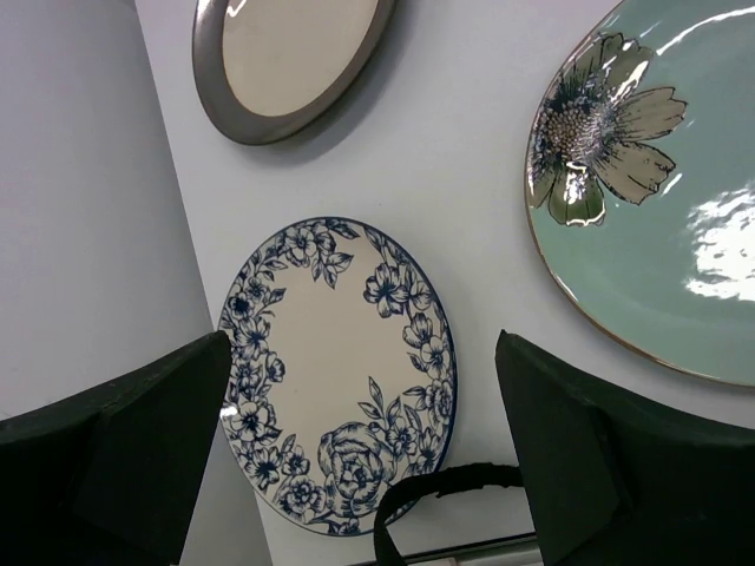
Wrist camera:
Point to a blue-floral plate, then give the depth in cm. (342,377), 33 centimetres
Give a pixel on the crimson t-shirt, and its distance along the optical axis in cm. This image doesn't seem to have a crimson t-shirt in it.
